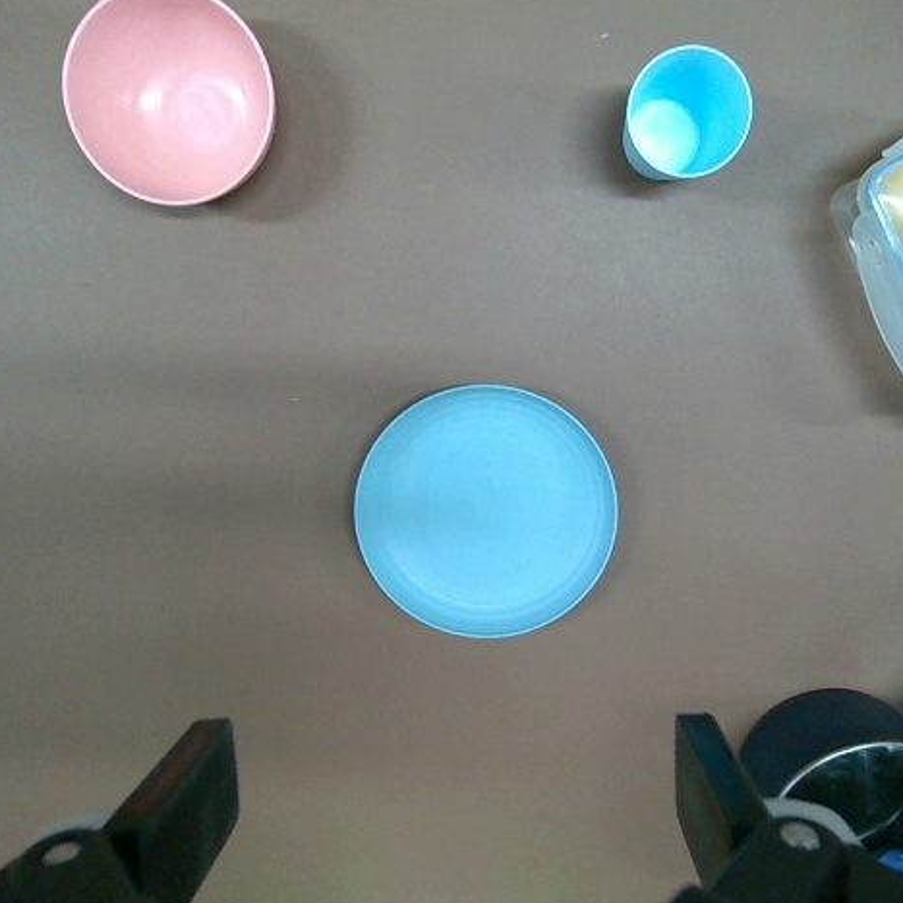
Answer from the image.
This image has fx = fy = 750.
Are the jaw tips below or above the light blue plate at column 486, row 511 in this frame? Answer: below
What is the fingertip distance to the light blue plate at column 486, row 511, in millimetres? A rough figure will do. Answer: 427
